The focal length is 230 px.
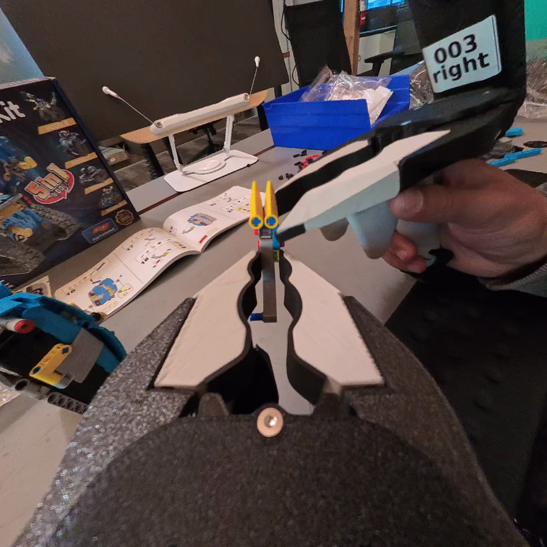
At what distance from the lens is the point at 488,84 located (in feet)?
0.460

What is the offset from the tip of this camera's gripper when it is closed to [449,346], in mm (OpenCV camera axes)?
(132, 69, 20)

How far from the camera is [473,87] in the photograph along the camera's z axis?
0.480 feet

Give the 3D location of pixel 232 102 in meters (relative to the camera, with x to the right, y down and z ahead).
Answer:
(-0.084, -0.348, 0.466)

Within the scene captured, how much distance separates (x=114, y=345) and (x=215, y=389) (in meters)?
0.193

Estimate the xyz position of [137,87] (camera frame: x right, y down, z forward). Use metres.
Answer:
(-0.243, -0.331, 0.409)

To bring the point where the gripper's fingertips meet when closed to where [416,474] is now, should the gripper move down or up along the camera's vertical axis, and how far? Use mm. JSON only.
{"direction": "down", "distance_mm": 53}

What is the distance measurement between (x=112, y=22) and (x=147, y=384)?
0.592 metres

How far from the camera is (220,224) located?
0.376 meters

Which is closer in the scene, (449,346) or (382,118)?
(449,346)

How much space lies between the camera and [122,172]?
3144 mm

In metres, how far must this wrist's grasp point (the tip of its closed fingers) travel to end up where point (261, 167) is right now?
0.473

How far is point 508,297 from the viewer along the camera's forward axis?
195 millimetres

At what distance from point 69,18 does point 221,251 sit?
0.435 m

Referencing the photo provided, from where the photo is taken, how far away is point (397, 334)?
0.187m

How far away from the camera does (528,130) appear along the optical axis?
1.463ft

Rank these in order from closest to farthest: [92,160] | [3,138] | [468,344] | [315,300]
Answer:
[315,300], [468,344], [3,138], [92,160]

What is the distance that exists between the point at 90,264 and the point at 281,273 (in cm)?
39.5

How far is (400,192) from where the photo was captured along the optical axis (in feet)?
0.413

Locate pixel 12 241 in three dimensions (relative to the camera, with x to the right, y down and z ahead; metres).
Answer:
(-0.388, -0.048, 0.341)

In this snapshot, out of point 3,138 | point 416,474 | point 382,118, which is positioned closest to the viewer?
point 416,474

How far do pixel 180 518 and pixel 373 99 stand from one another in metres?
0.661

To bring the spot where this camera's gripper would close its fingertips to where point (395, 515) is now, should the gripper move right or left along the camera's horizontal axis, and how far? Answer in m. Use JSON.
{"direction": "right", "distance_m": 0.021}

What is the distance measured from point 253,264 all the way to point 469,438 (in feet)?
0.533

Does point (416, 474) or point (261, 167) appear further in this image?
point (261, 167)

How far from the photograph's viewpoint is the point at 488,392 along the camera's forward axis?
0.148 m
